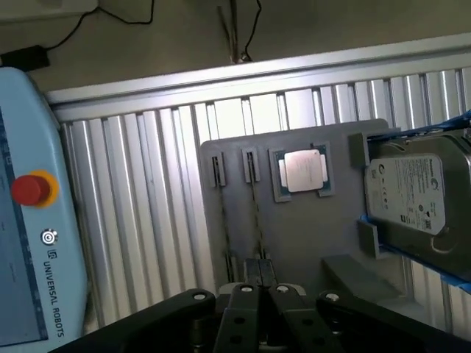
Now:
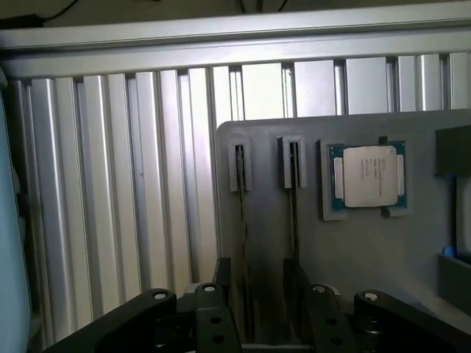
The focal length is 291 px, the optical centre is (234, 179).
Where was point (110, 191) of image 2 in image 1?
[131, 193]
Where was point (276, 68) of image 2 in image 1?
[237, 101]
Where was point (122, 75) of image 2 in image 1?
[133, 114]
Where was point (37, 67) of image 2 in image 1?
[76, 113]
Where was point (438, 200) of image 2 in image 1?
[354, 183]
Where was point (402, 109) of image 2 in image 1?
[325, 123]
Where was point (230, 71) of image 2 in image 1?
[207, 105]
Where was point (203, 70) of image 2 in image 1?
[188, 106]
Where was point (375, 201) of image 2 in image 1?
[308, 187]
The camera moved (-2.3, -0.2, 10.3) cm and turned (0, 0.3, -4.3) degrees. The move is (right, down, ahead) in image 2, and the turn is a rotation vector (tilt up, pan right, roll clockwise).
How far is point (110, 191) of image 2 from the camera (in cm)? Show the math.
In image 1: (131, 193)
Lens distortion: small
Without the rotation = (131, 193) rotated by (0, -0.3, 4.3) degrees = (129, 185)
Disparity in x = 129 - 110 = 19 px
Pixels from centre = 129 - 234 = -105 px
Depth = (focal length * move right - pixels from centre * move ahead) / disparity = (291 * (-2.3) - (-105) * 10.3) / 19 = (-669.3 - (-1081.5)) / 19 = 412.2 / 19 = 21.7 cm
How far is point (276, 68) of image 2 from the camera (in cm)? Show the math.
In image 1: (237, 101)
Lens distortion: small
Without the rotation = (237, 101) rotated by (0, -0.3, 4.3) degrees = (241, 101)
Disparity in x = 241 - 276 = -35 px
Pixels from centre = 241 - 234 = 7 px
Depth = (focal length * move right - pixels from centre * move ahead) / disparity = (291 * (-2.3) - 7 * 10.3) / (-35) = (-669.3 - 72.1) / (-35) = -741.4 / (-35) = 21.2 cm
